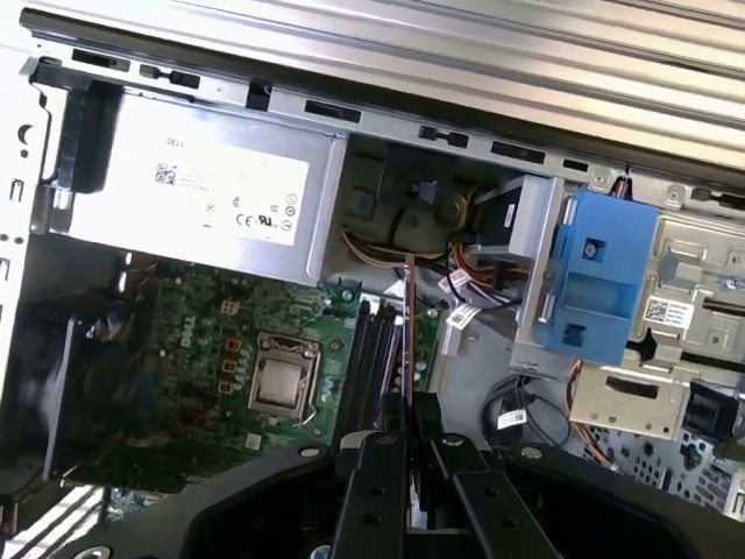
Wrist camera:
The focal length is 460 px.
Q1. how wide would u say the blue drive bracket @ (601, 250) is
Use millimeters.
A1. 45

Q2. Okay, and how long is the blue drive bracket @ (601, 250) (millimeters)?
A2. 80

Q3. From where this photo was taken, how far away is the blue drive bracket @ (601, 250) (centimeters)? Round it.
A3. 23

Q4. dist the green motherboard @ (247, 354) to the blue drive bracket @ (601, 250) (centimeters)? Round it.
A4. 28

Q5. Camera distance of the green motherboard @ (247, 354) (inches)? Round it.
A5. 15

